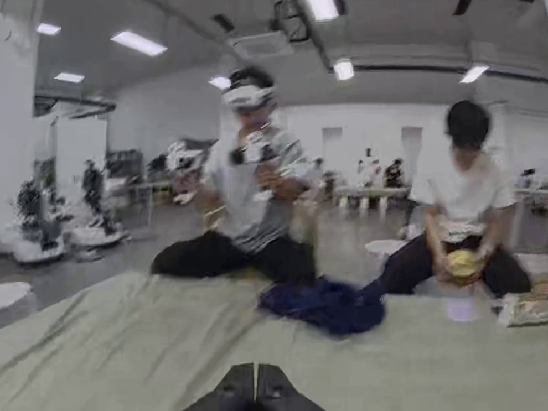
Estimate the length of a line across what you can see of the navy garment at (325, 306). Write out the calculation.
Actual size ≈ 36.8 cm
Edge pixels: (259, 301), (385, 311)
Apparent size = sqrt((385 - 259)^2 + (311 - 301)^2) = 126 px
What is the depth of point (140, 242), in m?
4.243
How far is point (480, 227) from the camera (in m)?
1.159
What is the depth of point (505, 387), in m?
0.463
